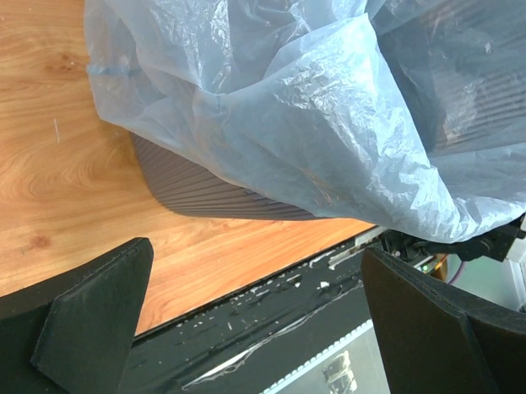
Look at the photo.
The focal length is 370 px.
How far must I translate sideways so my jaws align with the trash bag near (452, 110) (centimeters)? No need to be exact.
Answer:
right by 15 cm
In the direction the gripper is pointing, how far off is the trash bag (centimeters)? No need to be exact.
Answer:
16 cm
